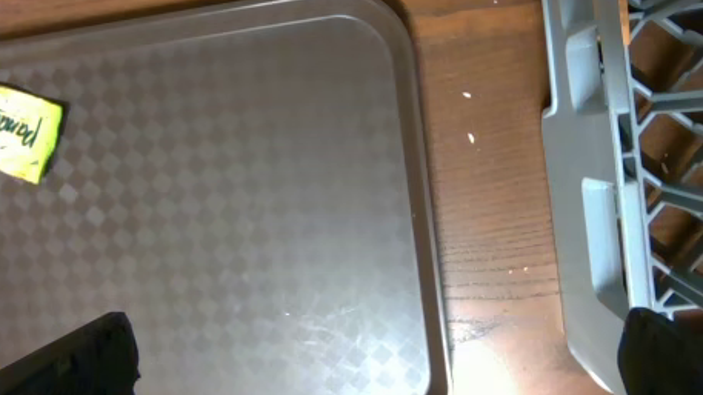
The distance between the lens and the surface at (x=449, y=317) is 33.0 cm.
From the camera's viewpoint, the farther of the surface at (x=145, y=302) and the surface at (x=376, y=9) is the surface at (x=145, y=302).
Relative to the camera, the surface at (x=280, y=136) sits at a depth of 32.7 cm.
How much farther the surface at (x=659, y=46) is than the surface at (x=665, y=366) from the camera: 20.5 cm.
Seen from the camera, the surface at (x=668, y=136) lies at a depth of 29.1 cm.
